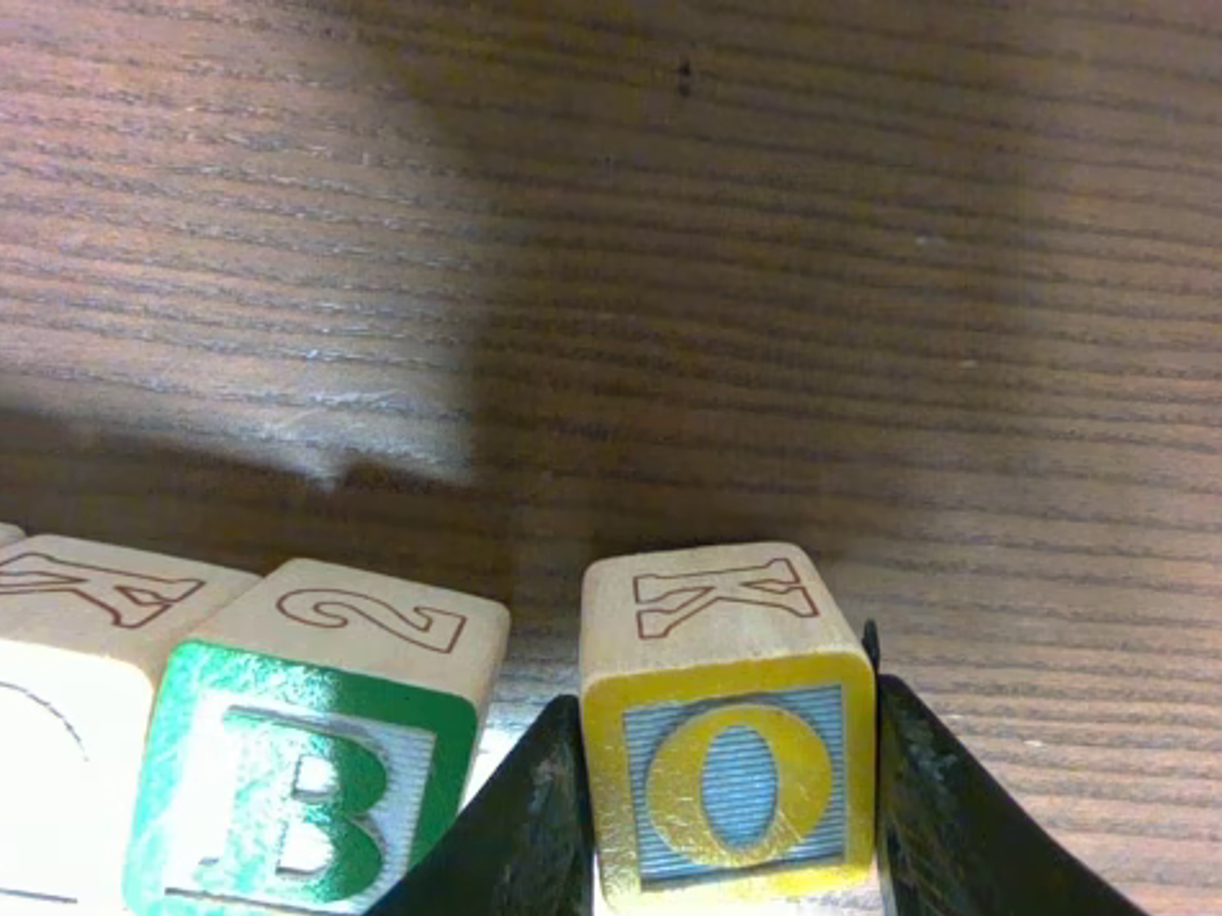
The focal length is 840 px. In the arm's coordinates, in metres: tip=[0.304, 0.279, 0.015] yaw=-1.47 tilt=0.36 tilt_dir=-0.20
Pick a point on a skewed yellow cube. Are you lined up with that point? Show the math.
Skewed yellow cube: at (726, 670)
Going straight down, the gripper lands at: (707, 765)
Offset right in the image ~ 0.000 m
Offset up in the image ~ 0.014 m
Image right, in the arm's axes = (cos(yaw), sin(yaw)) = (cos(-1.47), sin(-1.47)) = (0.101, -0.995)
Image up, in the arm's axes = (-sin(yaw), cos(yaw)) = (0.995, 0.101)
Move = offset right * image right + offset up * image up = 0.000 * (0.101, -0.995) + 0.014 * (0.995, 0.101) = (0.014, 0.001) m
New position = tip + move = (0.304, 0.279) + (0.014, 0.001) = (0.318, 0.280) m
Distance to move = sqrt(0.014**2 + 0.001**2) = 0.014 m
Lined up (within 0.02 m)? 0.014 < 0.02, so yes
